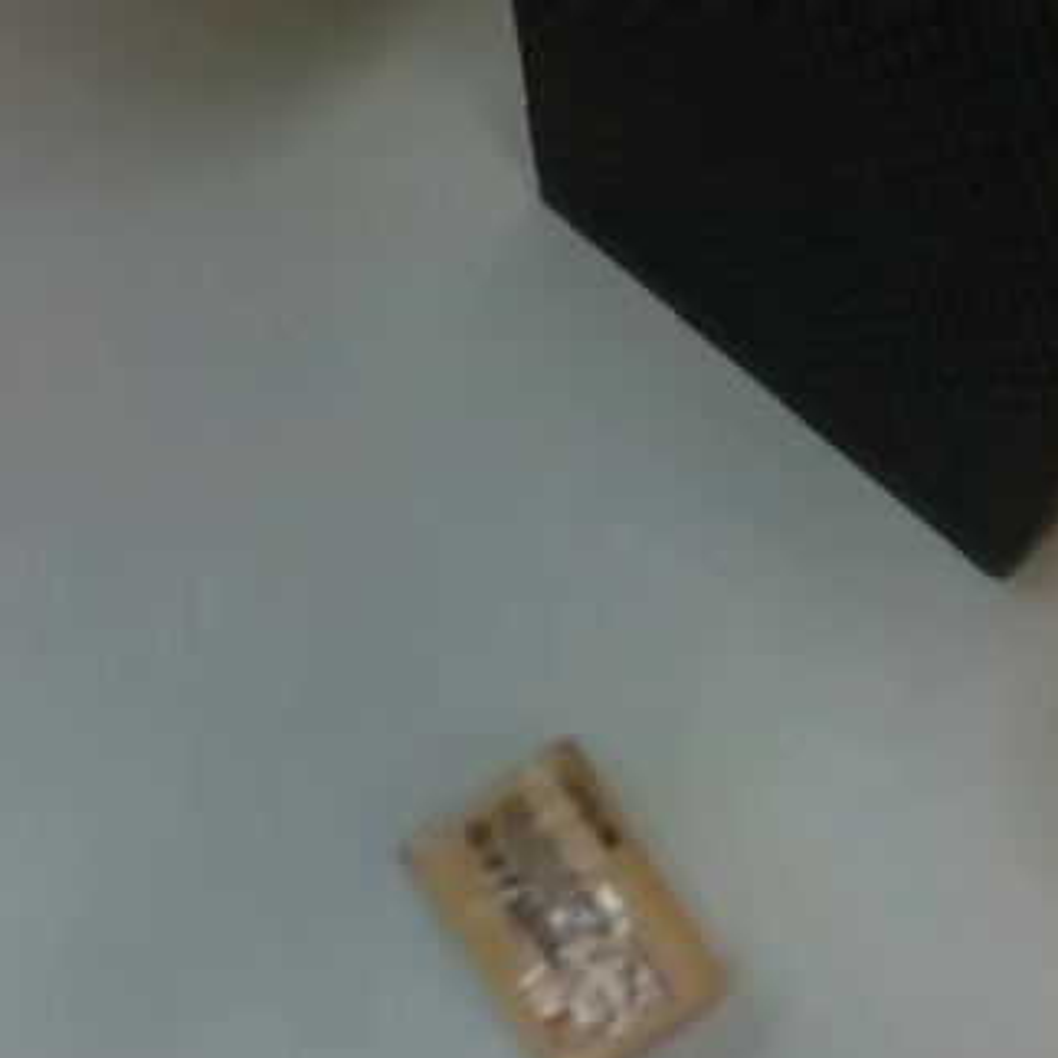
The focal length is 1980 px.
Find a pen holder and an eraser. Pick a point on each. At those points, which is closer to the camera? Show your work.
Pen holder: pixel (967, 227), depth ≈ 16.2 cm
Eraser: pixel (565, 915), depth ≈ 20.5 cm
Comparison: 16.2 < 20.5
Closer: pen holder
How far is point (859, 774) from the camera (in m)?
0.219
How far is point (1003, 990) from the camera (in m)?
0.215
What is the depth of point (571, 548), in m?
0.225
